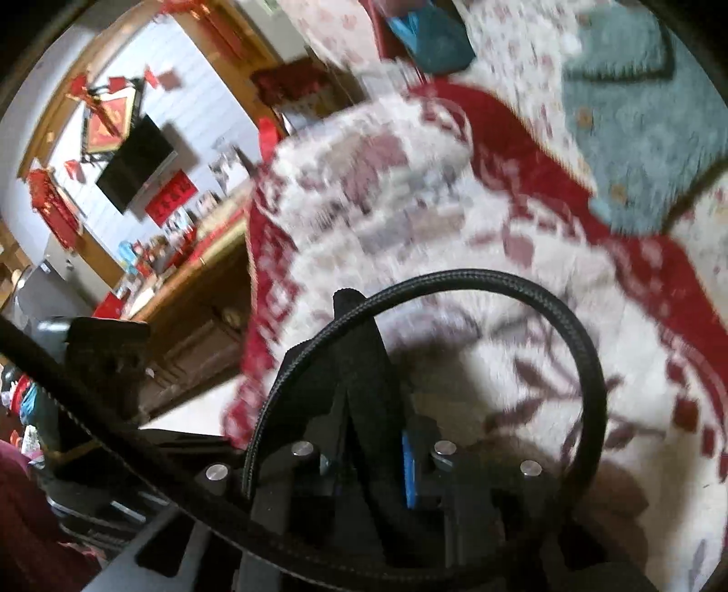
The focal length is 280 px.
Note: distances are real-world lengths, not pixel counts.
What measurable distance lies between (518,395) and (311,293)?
22.5cm

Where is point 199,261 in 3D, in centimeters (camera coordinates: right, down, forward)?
(-44.5, -16.0, 64.4)

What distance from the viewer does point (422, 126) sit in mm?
349

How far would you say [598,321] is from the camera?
0.143 metres

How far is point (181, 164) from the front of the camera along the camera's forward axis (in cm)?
143.3

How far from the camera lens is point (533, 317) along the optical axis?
0.162 m

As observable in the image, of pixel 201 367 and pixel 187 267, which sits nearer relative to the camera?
pixel 187 267

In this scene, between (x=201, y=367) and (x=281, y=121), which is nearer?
(x=201, y=367)

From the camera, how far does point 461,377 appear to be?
0.163 meters

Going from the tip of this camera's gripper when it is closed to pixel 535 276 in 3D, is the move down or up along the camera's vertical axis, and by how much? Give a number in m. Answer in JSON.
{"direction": "up", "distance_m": 0.068}

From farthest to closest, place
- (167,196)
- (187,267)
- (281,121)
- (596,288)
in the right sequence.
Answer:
(167,196) → (281,121) → (187,267) → (596,288)

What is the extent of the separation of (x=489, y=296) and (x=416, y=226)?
164 millimetres

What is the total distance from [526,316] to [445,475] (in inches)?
5.11

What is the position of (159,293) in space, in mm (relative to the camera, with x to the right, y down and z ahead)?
(-693, -96, 748)

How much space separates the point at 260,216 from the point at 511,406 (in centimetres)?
45.8

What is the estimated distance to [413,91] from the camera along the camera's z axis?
428mm

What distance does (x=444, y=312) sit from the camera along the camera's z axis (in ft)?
0.587

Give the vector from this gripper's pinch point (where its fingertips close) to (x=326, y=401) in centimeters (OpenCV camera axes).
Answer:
(-2.4, 1.0, 2.9)

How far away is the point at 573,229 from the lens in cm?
21.2

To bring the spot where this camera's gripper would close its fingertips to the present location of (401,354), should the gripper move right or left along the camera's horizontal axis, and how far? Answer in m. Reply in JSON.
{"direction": "right", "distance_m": 0.022}

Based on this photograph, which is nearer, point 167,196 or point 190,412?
point 190,412

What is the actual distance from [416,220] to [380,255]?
0.073 metres

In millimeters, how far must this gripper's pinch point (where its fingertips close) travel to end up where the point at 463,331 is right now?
78

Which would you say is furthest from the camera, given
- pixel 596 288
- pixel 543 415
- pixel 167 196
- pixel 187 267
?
pixel 167 196

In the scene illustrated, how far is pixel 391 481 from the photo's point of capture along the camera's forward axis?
9.2 cm

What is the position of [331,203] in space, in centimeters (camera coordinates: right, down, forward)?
(-5.3, -17.6, 39.2)

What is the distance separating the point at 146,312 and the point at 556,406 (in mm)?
1041
